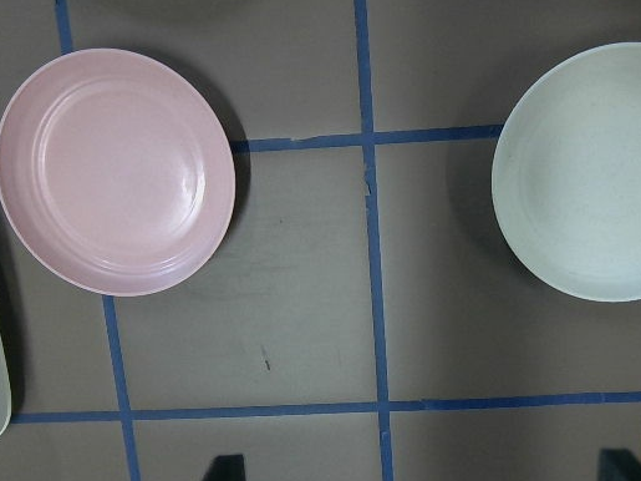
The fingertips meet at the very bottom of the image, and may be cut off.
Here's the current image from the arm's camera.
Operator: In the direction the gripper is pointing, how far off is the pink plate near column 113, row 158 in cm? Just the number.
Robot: 33.5
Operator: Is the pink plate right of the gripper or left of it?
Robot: left
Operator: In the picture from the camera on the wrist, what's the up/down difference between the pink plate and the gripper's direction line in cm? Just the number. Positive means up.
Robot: 10.3
